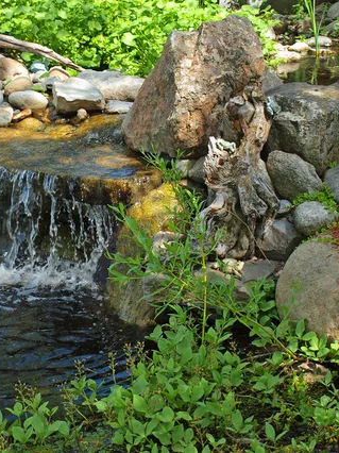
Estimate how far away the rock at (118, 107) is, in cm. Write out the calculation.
Opposite edges: (104, 106), (130, 108)
Real size ≈ 30.6 cm
Size in the image = √((130 − 104)² + (108 − 106)²) = 26 px
Focal length ≈ 700 px
Depth = focal length × real size ÷ size in the image = 700 × 30.6 ÷ 26 = 823.8 cm
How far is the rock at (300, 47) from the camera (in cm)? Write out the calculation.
Opposite edges: (288, 46), (310, 48)
Real size ≈ 39.7 cm
Size in the image = √((310 − 288)² + (48 − 46)²) = 22 px
Depth = focal length × real size ÷ size in the image = 700 × 39.7 ÷ 22 = 1263.2 cm
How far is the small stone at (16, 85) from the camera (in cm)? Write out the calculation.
Opposite edges: (3, 88), (32, 81)
Real size ≈ 37.1 cm
Size in the image = √((32 − 3)² + (88 − 81)²) = 30 px
Depth = focal length × real size ÷ size in the image = 700 × 37.1 ÷ 30 = 865.7 cm
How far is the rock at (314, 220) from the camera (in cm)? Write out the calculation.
Opposite edges: (292, 218), (336, 218)
Real size ≈ 34.1 cm
Size in the image = 336 − 292 = 44 px
Depth = focal length × real size ÷ size in the image = 700 × 34.1 ÷ 44 = 542.5 cm
